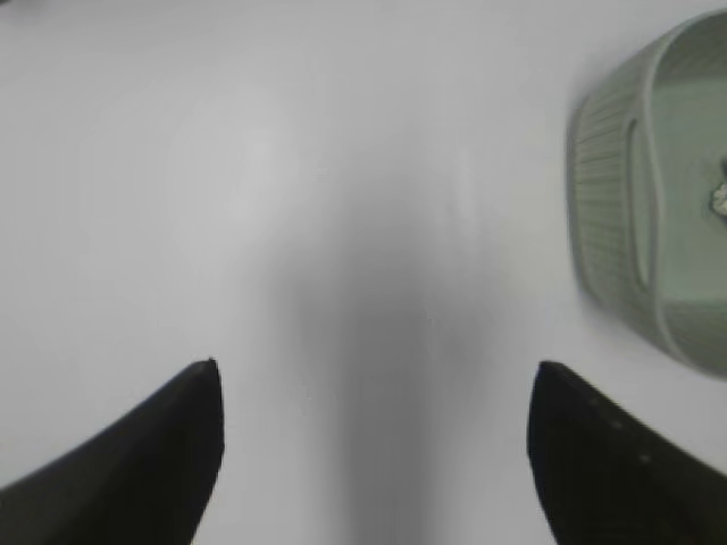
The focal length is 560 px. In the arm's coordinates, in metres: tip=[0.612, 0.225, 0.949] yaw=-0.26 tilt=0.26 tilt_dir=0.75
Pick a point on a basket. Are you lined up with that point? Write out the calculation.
Basket: pixel (673, 263)
Going straight down, the gripper lands at: (324, 272)
Offset right in the image ≈ 0.183 m
Offset up in the image ≈ 0.006 m
Image right, in the arm's axes = (cos(yaw), sin(yaw)) = (cos(-0.26), sin(-0.26)) = (0.966, -0.257)
Image up, in the arm's axes = (-sin(yaw), cos(yaw)) = (0.257, 0.966)
Move = offset right * image right + offset up * image up = 0.183 * (0.966, -0.257) + 0.006 * (0.257, 0.966) = (0.178, -0.041) m
Goal = tip + move = (0.612, 0.225) + (0.178, -0.041) = (0.790, 0.184) m
Length of the move = sqrt(0.178^2 + (-0.041)^2) = 0.183 m
Lined up (within 0.02 m)? 0.183 >= 0.02, so no
